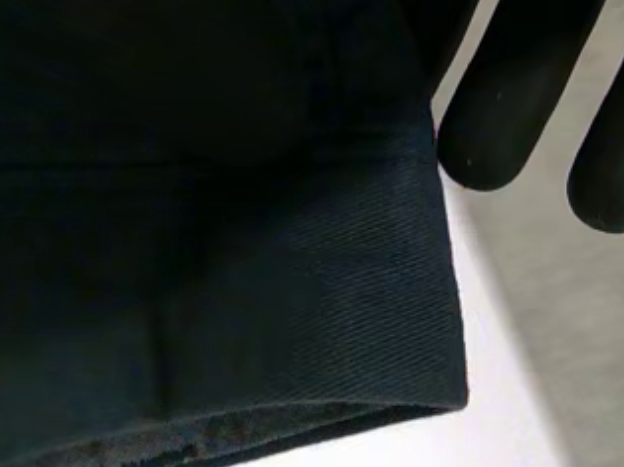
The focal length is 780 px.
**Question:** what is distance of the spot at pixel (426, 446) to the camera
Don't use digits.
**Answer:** seventeen inches

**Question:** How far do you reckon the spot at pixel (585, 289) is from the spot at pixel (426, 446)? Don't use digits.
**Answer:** nine inches

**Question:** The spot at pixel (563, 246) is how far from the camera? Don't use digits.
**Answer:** twenty-three inches

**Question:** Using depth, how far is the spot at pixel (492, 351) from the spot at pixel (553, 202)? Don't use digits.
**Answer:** five inches

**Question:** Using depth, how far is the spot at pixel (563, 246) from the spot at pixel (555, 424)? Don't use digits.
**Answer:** six inches

